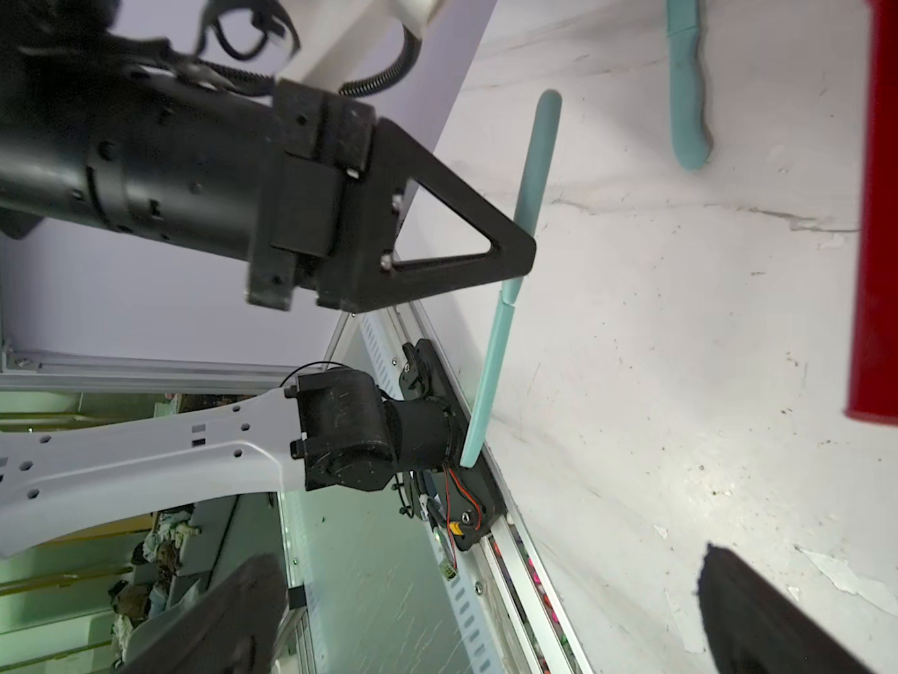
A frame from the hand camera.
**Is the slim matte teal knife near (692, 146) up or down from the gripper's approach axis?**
up

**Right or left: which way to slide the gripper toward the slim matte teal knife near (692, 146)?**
right

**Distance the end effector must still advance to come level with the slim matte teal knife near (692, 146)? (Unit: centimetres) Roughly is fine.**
23

